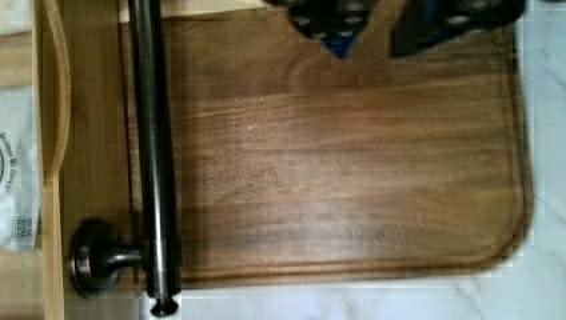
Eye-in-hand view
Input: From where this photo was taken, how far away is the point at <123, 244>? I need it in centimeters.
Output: 26.6 cm from the camera.
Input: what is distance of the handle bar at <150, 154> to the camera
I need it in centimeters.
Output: Around 26.9 cm.
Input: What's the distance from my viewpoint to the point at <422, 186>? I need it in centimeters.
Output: Approximately 31.7 cm.
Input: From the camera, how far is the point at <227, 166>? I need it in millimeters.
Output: About 334 mm from the camera.
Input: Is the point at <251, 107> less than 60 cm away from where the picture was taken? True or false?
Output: true
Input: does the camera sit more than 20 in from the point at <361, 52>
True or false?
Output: false
